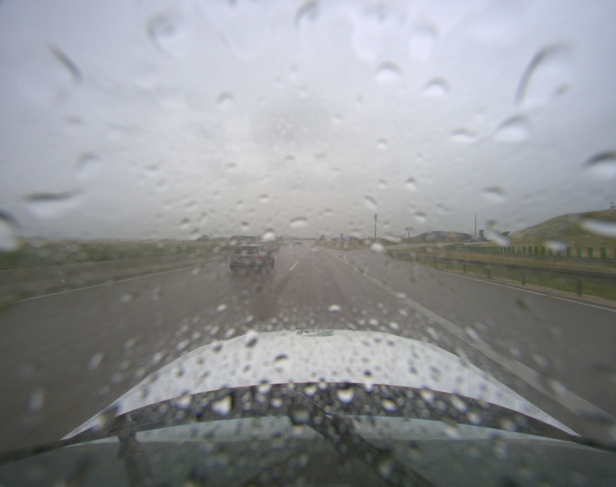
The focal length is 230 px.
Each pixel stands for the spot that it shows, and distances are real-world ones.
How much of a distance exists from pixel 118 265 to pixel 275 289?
9.24 meters

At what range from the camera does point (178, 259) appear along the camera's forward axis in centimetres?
1661

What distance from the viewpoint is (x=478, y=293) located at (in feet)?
22.4

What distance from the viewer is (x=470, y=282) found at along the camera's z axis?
8.94 meters

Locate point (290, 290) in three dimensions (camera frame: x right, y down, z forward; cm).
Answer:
(-69, 154, 738)

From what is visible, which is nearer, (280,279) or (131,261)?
(280,279)

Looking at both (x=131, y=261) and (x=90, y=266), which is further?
(x=131, y=261)

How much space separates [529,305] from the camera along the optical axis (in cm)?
550

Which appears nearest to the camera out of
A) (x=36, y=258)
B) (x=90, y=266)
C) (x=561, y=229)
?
(x=36, y=258)

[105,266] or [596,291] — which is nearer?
[596,291]

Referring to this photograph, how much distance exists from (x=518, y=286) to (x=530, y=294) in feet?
4.75

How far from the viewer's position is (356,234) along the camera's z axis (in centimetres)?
5795

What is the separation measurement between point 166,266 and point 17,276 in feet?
23.6

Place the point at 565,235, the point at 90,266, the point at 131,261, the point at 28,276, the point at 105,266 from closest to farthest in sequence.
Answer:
the point at 28,276, the point at 90,266, the point at 105,266, the point at 131,261, the point at 565,235

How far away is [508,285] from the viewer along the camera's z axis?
8250mm

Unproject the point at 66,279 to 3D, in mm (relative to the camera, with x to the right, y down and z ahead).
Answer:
(-9595, 1430, 9013)

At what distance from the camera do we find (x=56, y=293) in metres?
7.49

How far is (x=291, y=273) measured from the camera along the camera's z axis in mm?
11818

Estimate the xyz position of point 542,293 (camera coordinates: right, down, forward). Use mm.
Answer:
(6911, 1513, 6930)

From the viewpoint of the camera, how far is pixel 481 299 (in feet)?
19.2

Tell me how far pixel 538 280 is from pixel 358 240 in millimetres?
46760

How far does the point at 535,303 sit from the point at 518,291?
1.84 meters

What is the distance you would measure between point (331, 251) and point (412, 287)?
51.1 meters
